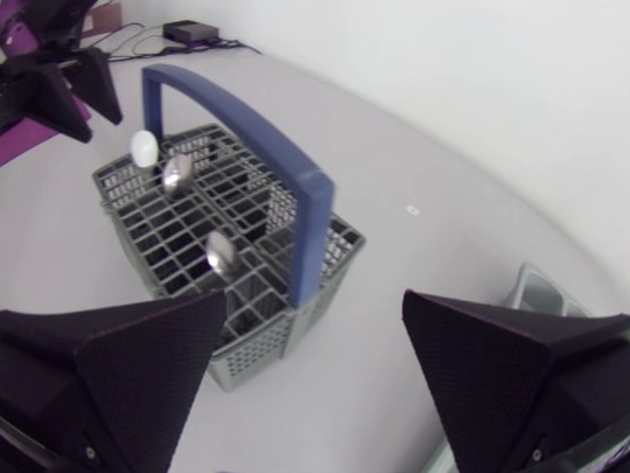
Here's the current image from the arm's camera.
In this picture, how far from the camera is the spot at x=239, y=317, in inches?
Roughly 7.2 inches from the viewpoint.
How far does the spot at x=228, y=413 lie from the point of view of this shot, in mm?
That's 239 millimeters.
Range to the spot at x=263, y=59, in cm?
Approximately 81.4 centimeters.
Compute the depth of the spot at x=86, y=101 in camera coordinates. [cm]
About 22.6 centimeters.
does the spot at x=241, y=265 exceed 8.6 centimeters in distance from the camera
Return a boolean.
true
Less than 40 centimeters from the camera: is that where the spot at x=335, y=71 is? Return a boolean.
false
